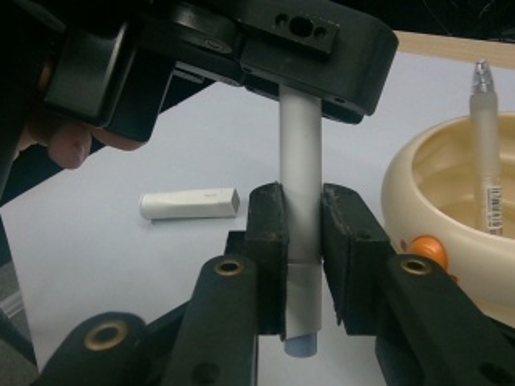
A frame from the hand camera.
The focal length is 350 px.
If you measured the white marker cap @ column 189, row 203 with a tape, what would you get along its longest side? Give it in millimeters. 89
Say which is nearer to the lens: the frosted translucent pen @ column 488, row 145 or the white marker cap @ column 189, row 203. frosted translucent pen
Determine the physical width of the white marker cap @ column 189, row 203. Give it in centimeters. 2.4
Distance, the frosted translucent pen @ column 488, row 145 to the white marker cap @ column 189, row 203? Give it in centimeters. 22.4
